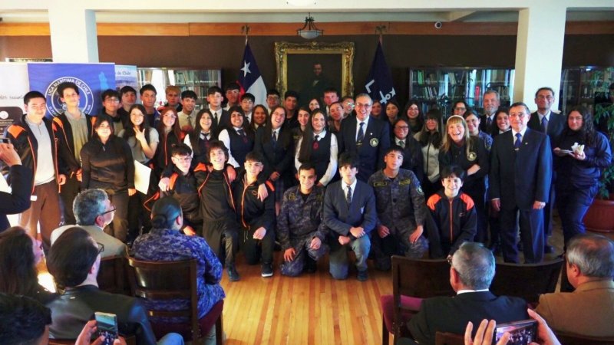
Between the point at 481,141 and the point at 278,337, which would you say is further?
the point at 481,141

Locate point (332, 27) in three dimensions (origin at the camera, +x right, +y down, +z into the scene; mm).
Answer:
(437, -2471, 7926)

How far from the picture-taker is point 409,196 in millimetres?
4168

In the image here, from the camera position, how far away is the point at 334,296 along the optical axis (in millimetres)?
3719

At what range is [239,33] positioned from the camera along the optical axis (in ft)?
26.2

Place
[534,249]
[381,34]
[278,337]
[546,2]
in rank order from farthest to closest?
[381,34] → [546,2] → [534,249] → [278,337]

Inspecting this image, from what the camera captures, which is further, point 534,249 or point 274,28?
point 274,28

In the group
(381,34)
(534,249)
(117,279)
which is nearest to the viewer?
(117,279)

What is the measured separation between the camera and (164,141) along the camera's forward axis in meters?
4.54

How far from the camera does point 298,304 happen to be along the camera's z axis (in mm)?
3566

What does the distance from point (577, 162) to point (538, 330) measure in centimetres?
320

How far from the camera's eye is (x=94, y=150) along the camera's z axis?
13.5ft

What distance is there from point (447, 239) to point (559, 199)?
4.46ft

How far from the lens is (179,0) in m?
5.03

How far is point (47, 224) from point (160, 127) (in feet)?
4.35

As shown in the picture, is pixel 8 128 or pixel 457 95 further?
pixel 457 95

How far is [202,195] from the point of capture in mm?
4129

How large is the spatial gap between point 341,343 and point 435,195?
1530mm

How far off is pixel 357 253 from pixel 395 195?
0.64 meters

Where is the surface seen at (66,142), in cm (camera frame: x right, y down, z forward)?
(-217, -27, 421)

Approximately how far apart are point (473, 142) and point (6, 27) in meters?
8.01

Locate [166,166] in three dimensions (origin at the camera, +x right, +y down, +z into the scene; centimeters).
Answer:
(-135, -6, 448)

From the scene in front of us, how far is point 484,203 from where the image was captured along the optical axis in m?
4.47
